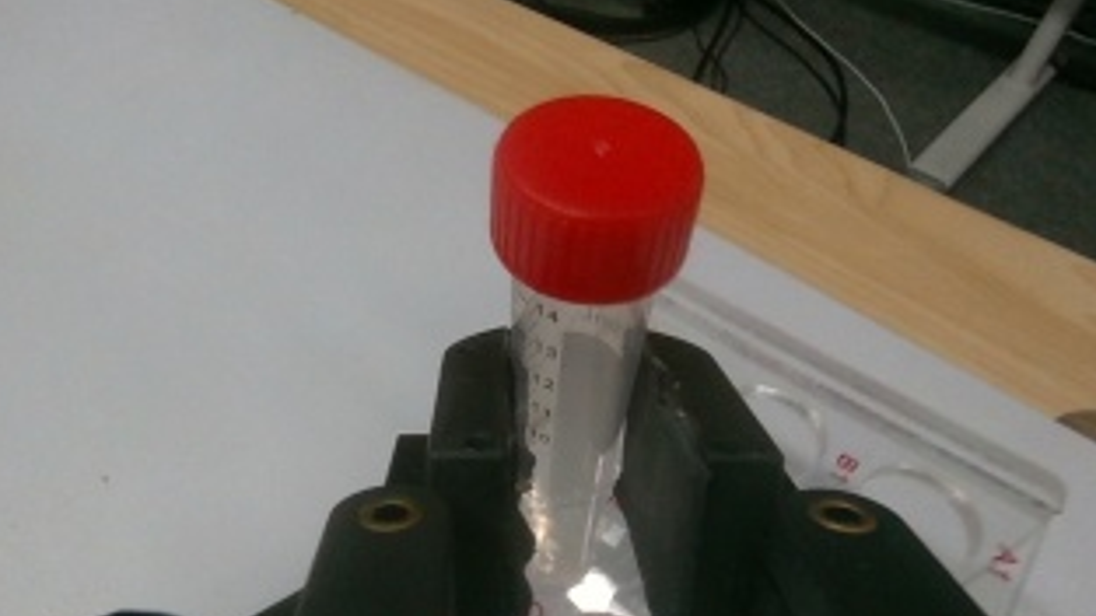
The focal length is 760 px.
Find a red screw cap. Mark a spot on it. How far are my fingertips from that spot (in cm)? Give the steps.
Where the fingertips would meet: pixel (556, 400), depth ≈ 11.2 cm
Red screw cap: pixel (597, 166), depth ≈ 6.1 cm
Ahead = object depth − fingertip depth = 6.1 − 11.2 = -5.1 cm
Right of the fingertips ≈ -0.1 cm
Down from the fingertips ≈ -2.2 cm
Total distance = √(ahead² + right² + down²) = √((-5.1)² + (-0.1)² + (-2.2)²) = 5.6 cm
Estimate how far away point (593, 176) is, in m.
0.061
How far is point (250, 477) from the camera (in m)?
0.197
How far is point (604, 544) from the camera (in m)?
0.094
